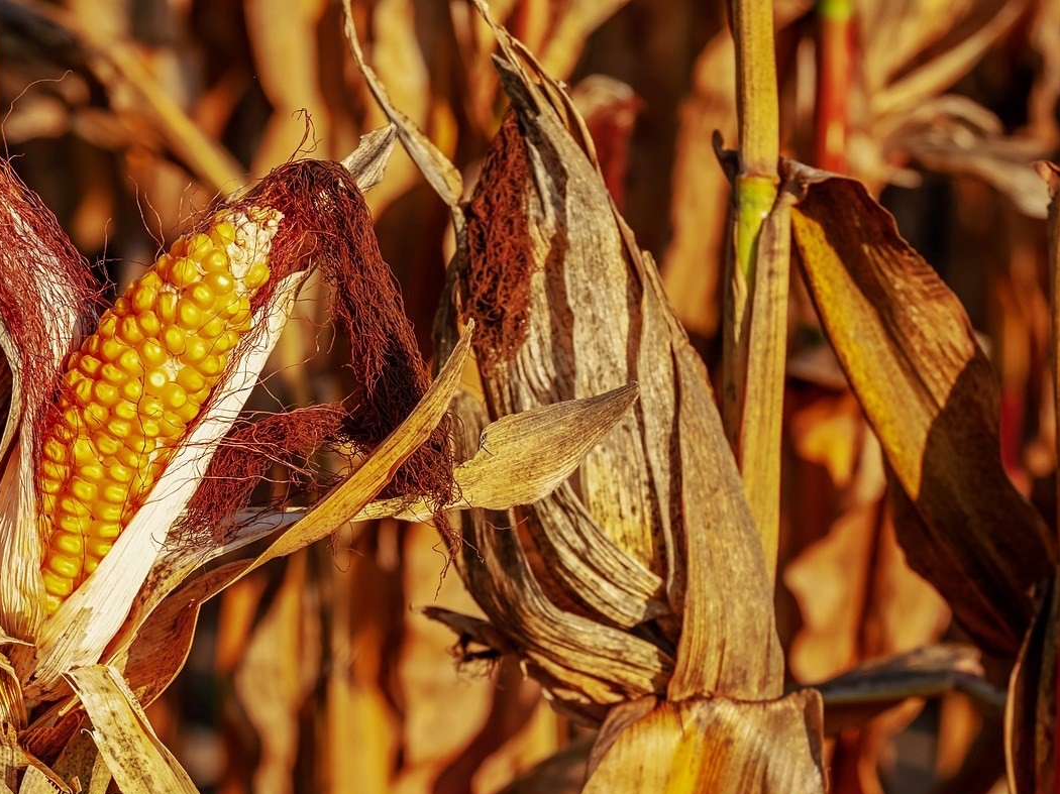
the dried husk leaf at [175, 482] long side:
23 cm.
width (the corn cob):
5 cm.
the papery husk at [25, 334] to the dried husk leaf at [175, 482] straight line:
7 cm.
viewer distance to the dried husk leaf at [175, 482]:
66 cm.
